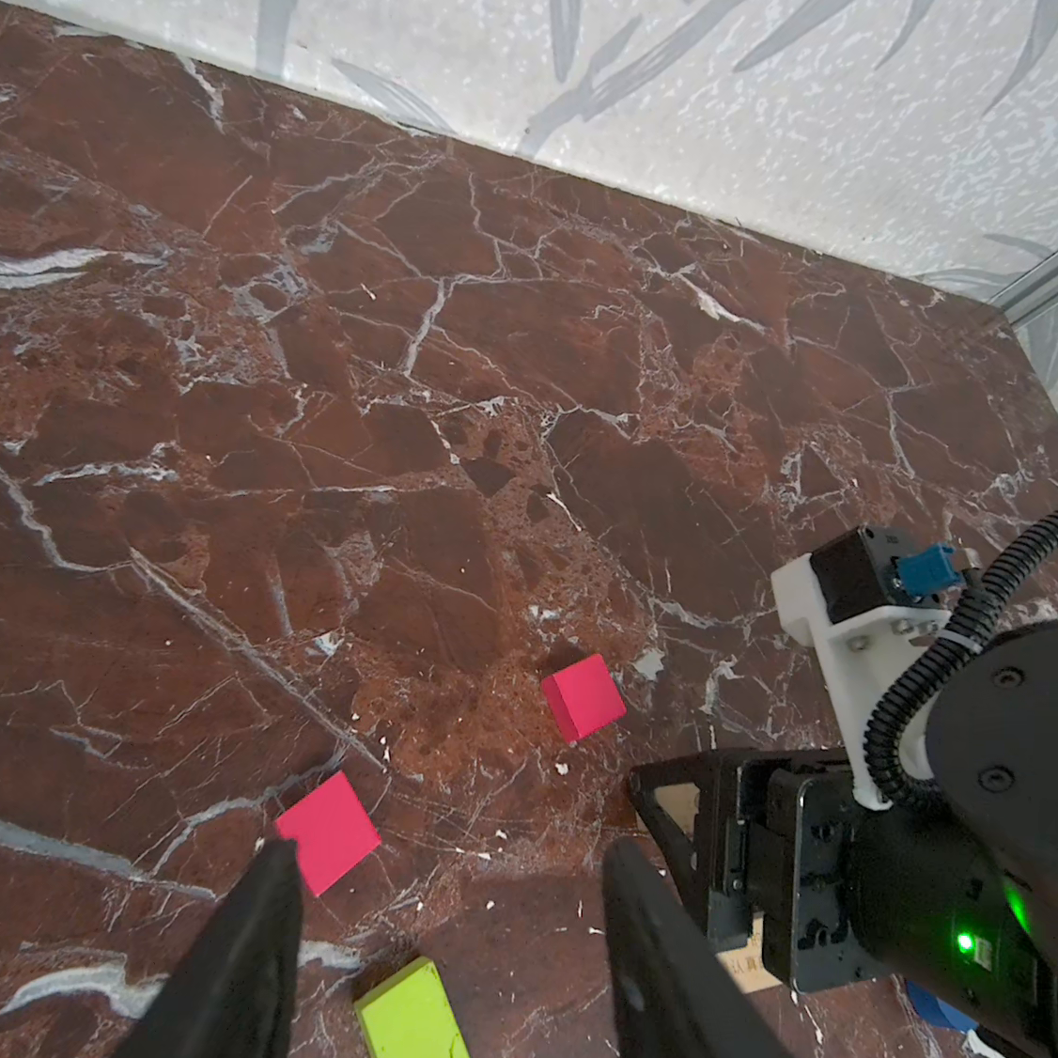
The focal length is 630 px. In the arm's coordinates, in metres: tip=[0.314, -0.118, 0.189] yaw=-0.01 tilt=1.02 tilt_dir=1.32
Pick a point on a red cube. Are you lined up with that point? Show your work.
Red cube: pixel (585, 700)
Where the gripper would land if it went straight down: (284, 895)
Error right in the image ≈ 0.129 m
Error up in the image ≈ 0.075 m
Image right, in the arm's axes = (cos(yaw), sin(yaw)) = (cos(-0.01), sin(-0.01)) = (1.000, -0.010)
Image up, in the arm's axes = (-sin(yaw), cos(yaw)) = (0.010, 1.000)
Move = error right × image right + error up × image up = 0.129 × (1.000, -0.010) + 0.075 × (0.010, 1.000) = (0.130, 0.074) m
New position = tip + move = (0.314, -0.118) + (0.130, 0.074) = (0.444, -0.044) m
Length of the move = √(0.130² + 0.074²) = 0.150 m
Lined up (within 0.02 m)? 0.150 ≥ 0.02, so no
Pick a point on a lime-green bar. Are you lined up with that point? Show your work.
Lime-green bar: pixel (410, 1025)
Where the gripper would land if it went straight down: (284, 895)
Error right in the image ≈ 0.046 m
Error up in the image ≈ -0.039 m
Image right, in the arm's axes = (cos(yaw), sin(yaw)) = (cos(-0.01), sin(-0.01)) = (1.000, -0.010)
Image up, in the arm's axes = (-sin(yaw), cos(yaw)) = (0.010, 1.000)
Move = error right × image right + error up × image up = 0.046 × (1.000, -0.010) + (-0.039) × (0.010, 1.000) = (0.046, -0.039) m
New position = tip + move = (0.314, -0.118) + (0.046, -0.039) = (0.360, -0.157) m
Length of the move = √(0.046² + (-0.039)²) = 0.060 m
Lined up (within 0.02 m)? 0.060 ≥ 0.02, so no
